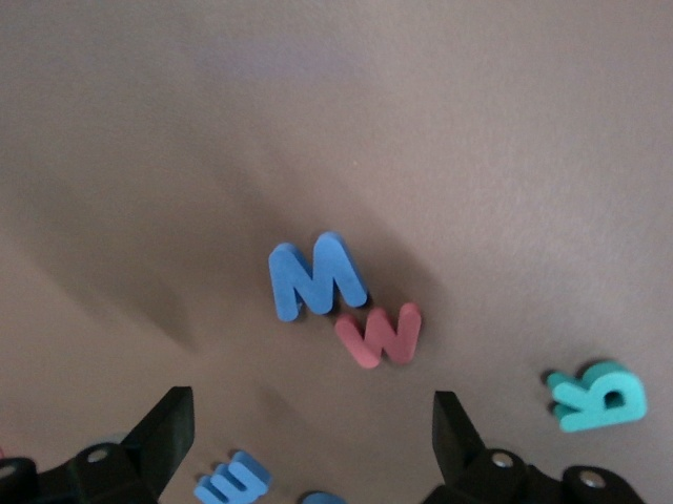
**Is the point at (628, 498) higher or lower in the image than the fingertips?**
The point at (628, 498) is lower in the image.

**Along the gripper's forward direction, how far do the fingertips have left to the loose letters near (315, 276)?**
Estimated 0.5 centimeters.

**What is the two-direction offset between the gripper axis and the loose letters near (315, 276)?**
It's 0.1 centimeters to the right and 5.4 centimeters up in the gripper's frame.

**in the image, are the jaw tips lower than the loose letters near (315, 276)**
Yes.

